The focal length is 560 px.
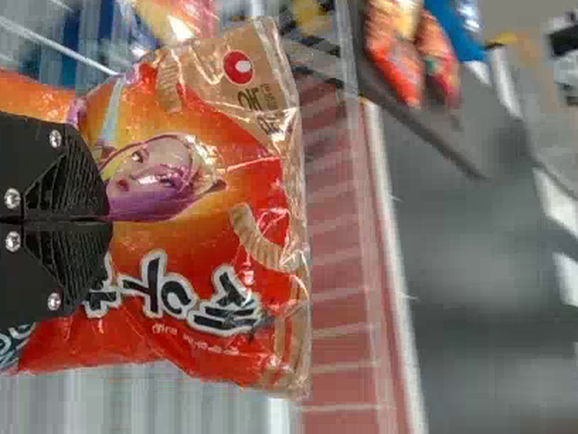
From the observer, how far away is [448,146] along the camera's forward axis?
4.741 ft

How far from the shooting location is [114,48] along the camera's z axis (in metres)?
0.452

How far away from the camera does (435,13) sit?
1554mm

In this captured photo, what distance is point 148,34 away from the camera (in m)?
0.462

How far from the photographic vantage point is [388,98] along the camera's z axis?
4.000ft

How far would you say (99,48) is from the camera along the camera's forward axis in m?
0.453

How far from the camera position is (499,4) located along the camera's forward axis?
6.963 feet

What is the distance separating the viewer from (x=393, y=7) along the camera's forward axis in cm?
126.7
